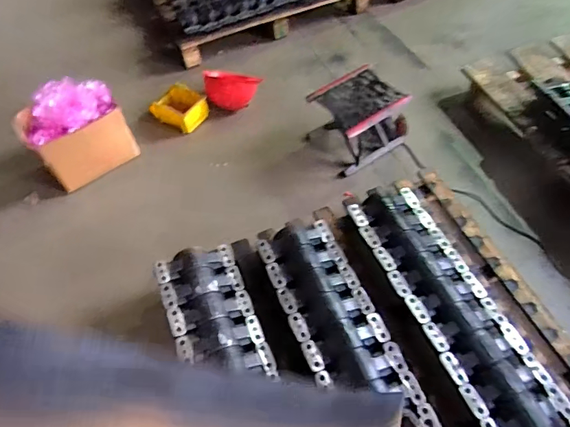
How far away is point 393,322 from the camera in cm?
119.1

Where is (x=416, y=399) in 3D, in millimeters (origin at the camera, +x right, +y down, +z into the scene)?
(313, 443, 1048)

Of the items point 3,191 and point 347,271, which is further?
point 3,191

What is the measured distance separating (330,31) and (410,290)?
133.7cm

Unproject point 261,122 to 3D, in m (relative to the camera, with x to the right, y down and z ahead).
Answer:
(-0.096, -0.370, 1.790)

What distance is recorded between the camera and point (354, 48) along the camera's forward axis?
194.7 centimetres

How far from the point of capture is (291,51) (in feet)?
6.359

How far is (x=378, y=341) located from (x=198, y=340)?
0.469 m

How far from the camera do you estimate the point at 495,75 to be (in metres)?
1.672

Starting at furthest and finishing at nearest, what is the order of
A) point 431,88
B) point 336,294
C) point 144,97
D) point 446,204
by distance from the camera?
point 144,97, point 431,88, point 446,204, point 336,294

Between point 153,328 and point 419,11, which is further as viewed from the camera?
point 419,11

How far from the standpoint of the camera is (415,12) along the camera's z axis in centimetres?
199.3

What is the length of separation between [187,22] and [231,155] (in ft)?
2.217

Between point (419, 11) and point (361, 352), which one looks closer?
point (361, 352)

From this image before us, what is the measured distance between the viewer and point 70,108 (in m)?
1.540

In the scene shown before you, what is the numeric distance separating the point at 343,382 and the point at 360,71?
43.59 inches

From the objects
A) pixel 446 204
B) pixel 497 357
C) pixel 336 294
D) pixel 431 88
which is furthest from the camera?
pixel 431 88

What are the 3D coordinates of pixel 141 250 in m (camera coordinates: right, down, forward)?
(-0.566, 0.148, 1.740)

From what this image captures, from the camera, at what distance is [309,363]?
1102 mm

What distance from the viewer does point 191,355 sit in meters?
1.145

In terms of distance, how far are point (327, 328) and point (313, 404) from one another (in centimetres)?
87.1

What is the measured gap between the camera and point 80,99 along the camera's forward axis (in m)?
1.547

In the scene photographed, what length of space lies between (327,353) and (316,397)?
2.829 feet
